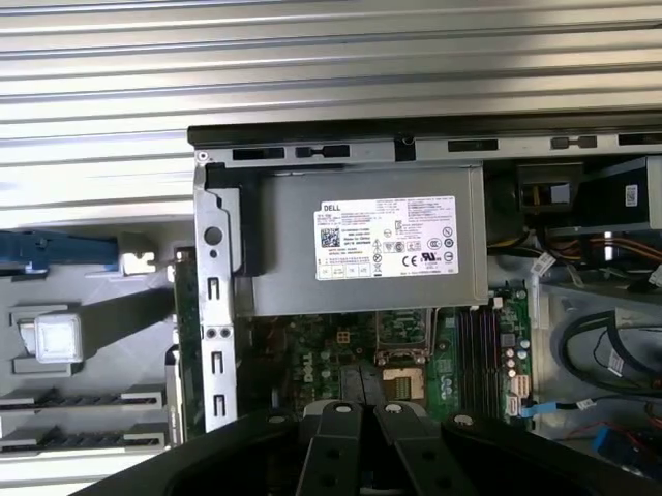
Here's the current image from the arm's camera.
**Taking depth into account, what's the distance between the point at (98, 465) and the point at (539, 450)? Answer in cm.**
42 centimetres.

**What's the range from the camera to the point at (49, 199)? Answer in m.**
0.38 metres.

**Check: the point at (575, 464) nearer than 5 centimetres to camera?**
No.

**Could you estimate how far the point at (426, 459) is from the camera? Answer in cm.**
9 centimetres.

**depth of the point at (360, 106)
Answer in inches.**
15 inches.

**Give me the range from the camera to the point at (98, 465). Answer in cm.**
38 centimetres.

